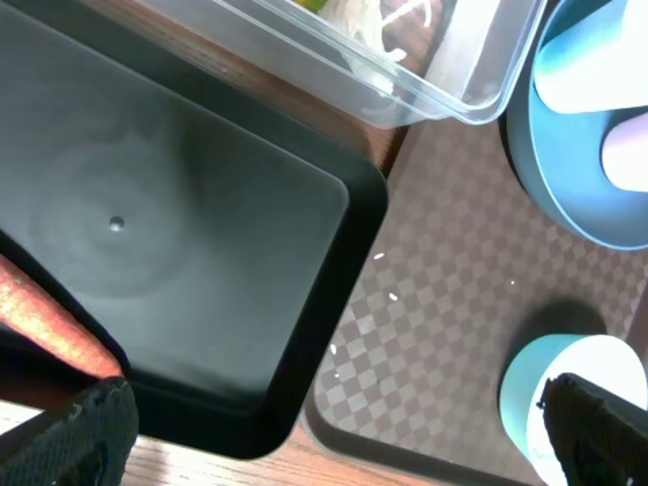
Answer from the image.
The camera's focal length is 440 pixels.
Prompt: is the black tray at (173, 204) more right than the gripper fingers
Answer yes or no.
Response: no

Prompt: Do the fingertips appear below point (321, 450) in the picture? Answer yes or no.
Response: no

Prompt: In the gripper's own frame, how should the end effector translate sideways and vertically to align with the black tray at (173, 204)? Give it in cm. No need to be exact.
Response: left 10 / down 2

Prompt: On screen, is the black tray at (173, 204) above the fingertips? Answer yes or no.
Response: yes

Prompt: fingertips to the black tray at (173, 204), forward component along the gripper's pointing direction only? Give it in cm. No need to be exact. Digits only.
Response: 17

